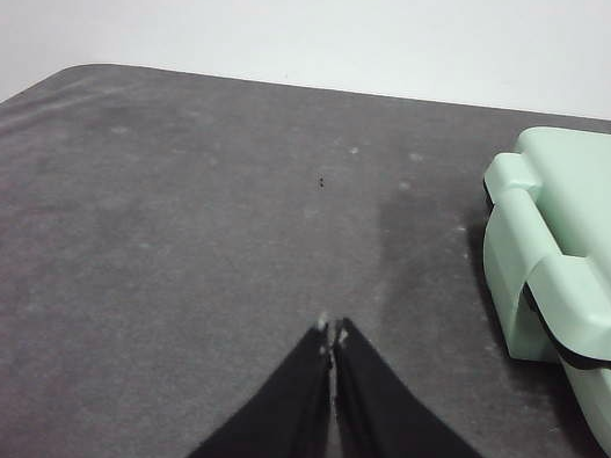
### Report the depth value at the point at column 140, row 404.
Around 260 mm.

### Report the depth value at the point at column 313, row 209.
Around 426 mm.

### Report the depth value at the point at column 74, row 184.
Around 432 mm.

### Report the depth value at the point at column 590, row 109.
Around 684 mm.

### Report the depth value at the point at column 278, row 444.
Around 75 mm.

